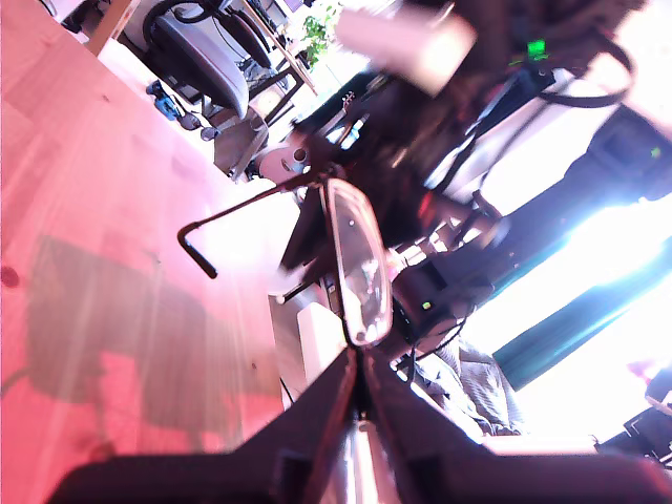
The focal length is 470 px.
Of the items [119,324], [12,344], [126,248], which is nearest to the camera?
[12,344]

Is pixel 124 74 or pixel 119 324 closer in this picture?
pixel 119 324

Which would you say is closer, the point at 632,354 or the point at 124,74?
the point at 124,74

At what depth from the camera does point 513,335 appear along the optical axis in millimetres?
3221

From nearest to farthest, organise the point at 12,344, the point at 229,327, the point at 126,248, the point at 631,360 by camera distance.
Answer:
the point at 12,344
the point at 126,248
the point at 229,327
the point at 631,360

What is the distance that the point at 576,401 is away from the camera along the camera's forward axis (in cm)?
300.2

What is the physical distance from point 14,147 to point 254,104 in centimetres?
251.2

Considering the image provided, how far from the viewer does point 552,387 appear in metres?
3.067

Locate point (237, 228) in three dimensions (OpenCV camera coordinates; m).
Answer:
(-0.120, -0.034, 0.540)

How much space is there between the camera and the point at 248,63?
206.7 centimetres

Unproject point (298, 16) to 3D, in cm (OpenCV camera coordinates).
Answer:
(-25.4, -137.9, 272.5)

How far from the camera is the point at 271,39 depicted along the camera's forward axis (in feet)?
6.849

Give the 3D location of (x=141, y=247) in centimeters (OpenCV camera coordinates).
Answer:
(-15.3, -0.8, 36.0)

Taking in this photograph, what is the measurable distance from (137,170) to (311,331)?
0.801 feet

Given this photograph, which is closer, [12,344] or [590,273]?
[12,344]

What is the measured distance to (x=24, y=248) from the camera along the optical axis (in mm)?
265

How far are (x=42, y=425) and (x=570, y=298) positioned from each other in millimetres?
3319

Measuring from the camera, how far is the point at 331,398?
9.9cm

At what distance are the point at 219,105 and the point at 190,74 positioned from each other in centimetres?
14.9

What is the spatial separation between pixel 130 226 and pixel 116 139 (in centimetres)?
11.3

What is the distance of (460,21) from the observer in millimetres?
250

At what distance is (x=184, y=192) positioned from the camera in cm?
48.0

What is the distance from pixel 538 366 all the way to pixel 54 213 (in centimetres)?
320.9
